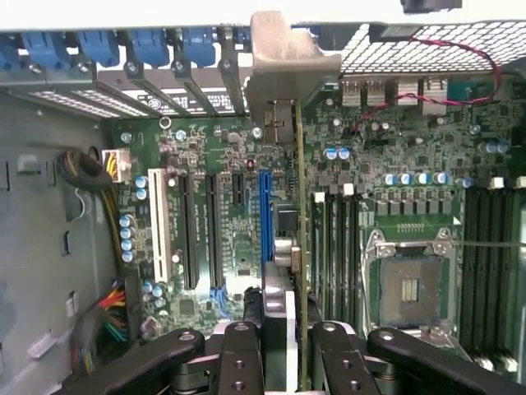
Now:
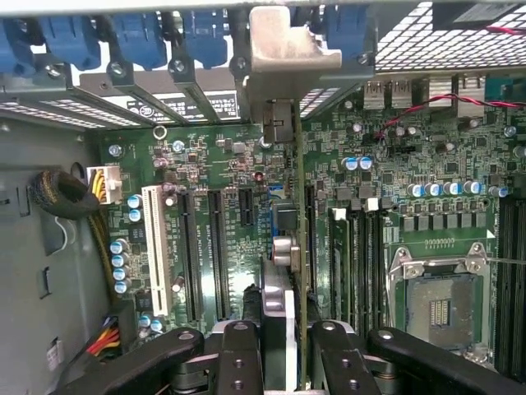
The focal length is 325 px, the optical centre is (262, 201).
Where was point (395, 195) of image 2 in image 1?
[371, 183]
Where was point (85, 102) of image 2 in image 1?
[105, 93]
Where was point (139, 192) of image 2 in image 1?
[145, 174]
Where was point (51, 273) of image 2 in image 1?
[70, 237]
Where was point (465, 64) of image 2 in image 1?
[427, 69]
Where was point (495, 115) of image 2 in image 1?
[461, 114]
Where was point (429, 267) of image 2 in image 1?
[400, 248]
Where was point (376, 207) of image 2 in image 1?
[351, 192]
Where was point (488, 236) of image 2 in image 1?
[454, 223]
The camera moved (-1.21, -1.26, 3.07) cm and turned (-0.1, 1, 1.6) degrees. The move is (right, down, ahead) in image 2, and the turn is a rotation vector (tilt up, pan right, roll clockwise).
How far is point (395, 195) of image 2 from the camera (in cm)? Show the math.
In image 1: (371, 183)
Lens distortion: small
Corrected for the turn = (371, 183) rotated by (0.1, -1, -1.6) degrees = (364, 180)
Parallax in x = 364 - 395 = -31 px
Pixels from centre = 364 - 262 = 102 px
Depth = (focal length * move right - pixels from centre * move ahead) / parallax = (325 * (-1.21) - 102 * 3.07) / (-31) = (-393.25 - 313.14) / (-31) = -706.39 / (-31) = 22.8 cm
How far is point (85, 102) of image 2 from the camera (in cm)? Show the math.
In image 1: (105, 93)
Lens distortion: small
Corrected for the turn = (105, 93) rotated by (0.1, -1, -1.6) degrees = (95, 96)
Parallax in x = 95 - 85 = 10 px
Pixels from centre = 95 - 262 = -167 px
Depth = (focal length * move right - pixels from centre * move ahead) / parallax = (325 * (-1.21) - (-167) * 3.07) / 10 = (-393.25 - (-512.69)) / 10 = 119.44 / 10 = 11.9 cm
